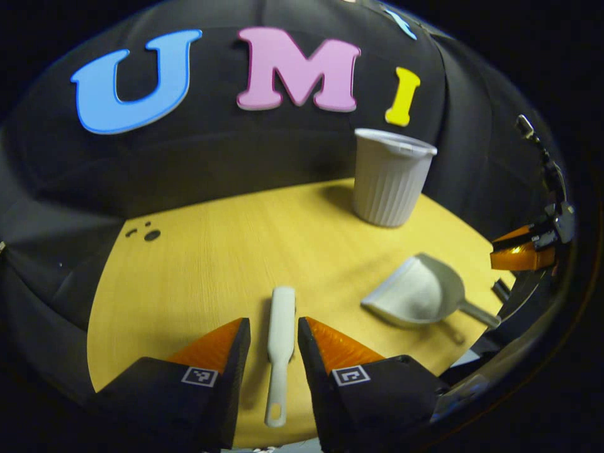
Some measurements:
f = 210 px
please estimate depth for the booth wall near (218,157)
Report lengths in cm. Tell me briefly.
Somewhere near 41.0 cm.
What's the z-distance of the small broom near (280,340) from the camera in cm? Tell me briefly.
Approximately 17.2 cm.
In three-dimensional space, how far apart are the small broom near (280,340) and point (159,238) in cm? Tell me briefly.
Estimated: 38.8 cm.
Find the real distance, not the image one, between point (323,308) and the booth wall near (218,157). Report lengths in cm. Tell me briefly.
Approximately 41.3 cm.
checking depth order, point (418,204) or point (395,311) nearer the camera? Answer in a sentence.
It looks like point (395,311) is nearer.
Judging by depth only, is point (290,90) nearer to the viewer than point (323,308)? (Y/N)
N
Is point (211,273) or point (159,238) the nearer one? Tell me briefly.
Point (211,273), by the look of it.
